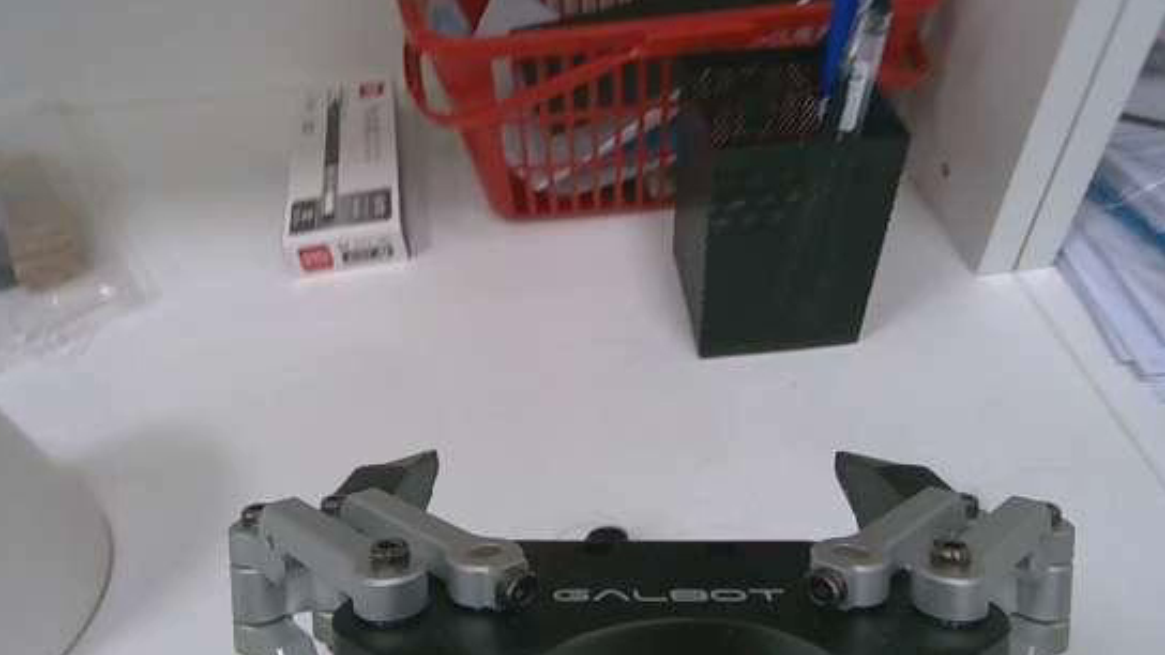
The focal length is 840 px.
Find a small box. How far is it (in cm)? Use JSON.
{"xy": [345, 176], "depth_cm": 43.5}
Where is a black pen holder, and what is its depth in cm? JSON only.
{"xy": [791, 215], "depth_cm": 31.7}
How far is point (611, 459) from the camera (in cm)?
33.2
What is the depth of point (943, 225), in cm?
42.4
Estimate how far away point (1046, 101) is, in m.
0.33
